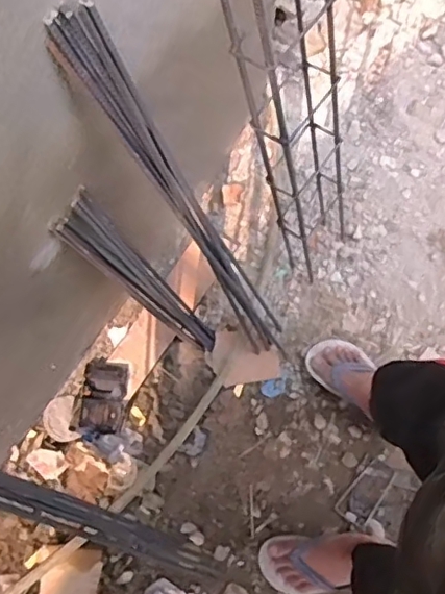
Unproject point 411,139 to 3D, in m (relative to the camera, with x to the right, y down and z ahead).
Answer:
(0.462, -0.387, 1.493)

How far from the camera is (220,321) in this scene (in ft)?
4.698

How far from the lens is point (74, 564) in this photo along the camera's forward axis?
1.305 metres

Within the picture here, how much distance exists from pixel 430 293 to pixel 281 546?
2.130 feet

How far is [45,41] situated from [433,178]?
3.609 ft

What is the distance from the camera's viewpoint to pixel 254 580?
1.301m

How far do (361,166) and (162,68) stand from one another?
67.6 cm

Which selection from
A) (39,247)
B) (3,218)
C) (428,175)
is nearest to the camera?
(3,218)

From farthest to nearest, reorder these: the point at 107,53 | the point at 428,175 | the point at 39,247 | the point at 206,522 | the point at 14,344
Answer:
the point at 428,175 > the point at 206,522 > the point at 14,344 > the point at 39,247 > the point at 107,53

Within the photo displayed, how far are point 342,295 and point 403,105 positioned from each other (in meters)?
0.505

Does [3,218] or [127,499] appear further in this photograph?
[127,499]

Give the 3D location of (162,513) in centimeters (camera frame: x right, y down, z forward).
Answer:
(-12.9, 46.2, 133.7)

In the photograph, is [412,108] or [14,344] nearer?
[14,344]

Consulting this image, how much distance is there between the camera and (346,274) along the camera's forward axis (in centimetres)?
142.3

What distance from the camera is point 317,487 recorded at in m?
1.336

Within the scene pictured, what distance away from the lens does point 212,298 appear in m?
1.424

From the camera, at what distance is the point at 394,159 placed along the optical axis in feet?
4.837

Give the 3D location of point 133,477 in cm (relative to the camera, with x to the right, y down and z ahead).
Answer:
(-19.0, 38.8, 134.4)

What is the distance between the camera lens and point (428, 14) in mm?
1554

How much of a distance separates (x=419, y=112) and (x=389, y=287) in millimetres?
454

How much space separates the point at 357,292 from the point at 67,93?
87.1cm

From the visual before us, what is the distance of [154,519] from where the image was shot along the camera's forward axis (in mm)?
1331

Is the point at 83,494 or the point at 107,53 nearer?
the point at 107,53
